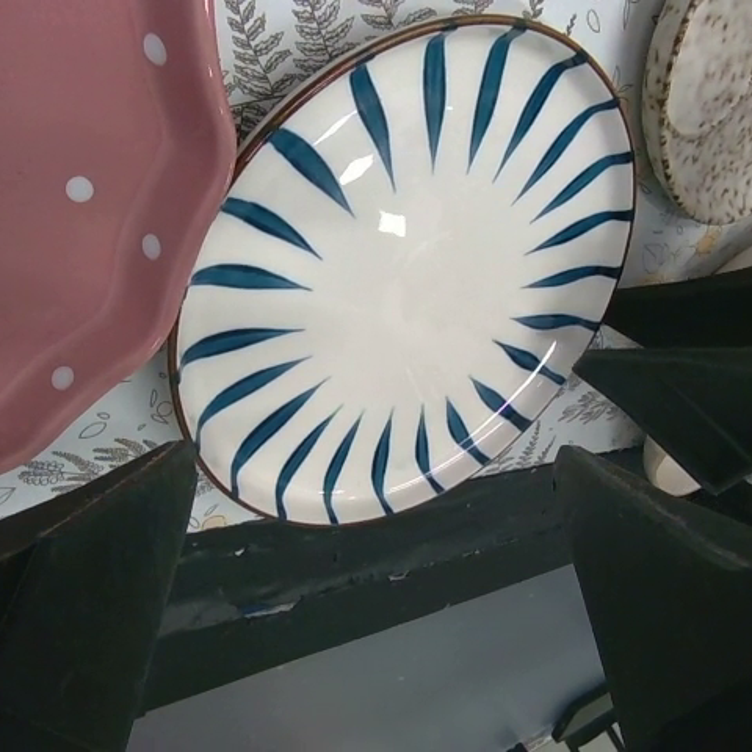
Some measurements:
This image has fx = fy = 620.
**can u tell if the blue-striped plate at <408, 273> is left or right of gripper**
Right

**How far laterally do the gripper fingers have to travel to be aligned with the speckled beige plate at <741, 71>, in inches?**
6 in right

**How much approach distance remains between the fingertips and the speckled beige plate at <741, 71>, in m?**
Approx. 0.19 m

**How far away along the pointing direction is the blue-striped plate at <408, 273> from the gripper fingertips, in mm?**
Approx. 99 mm

